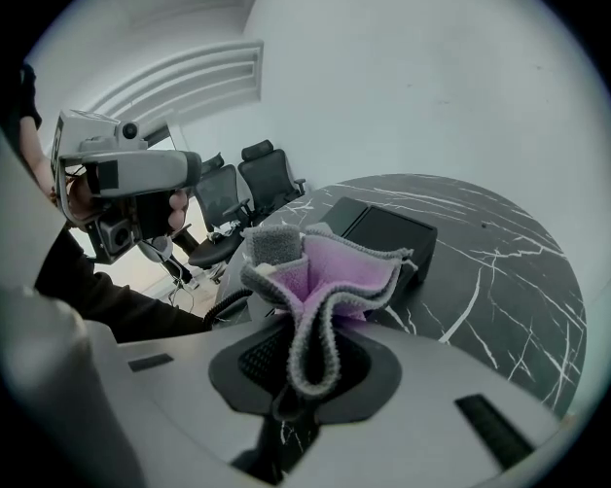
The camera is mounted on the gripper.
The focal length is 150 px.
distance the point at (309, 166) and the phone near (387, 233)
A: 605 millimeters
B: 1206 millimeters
B
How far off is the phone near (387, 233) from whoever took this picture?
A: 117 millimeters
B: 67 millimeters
A
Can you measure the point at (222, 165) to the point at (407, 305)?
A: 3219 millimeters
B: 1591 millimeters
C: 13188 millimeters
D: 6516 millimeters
B
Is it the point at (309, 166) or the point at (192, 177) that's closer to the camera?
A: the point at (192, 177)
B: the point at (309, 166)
A
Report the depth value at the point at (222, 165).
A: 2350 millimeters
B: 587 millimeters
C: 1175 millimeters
C
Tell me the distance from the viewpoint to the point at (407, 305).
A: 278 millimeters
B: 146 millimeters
B
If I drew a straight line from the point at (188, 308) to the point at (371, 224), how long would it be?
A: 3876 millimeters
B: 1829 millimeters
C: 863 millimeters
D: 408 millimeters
B
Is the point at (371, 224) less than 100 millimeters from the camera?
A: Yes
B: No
B
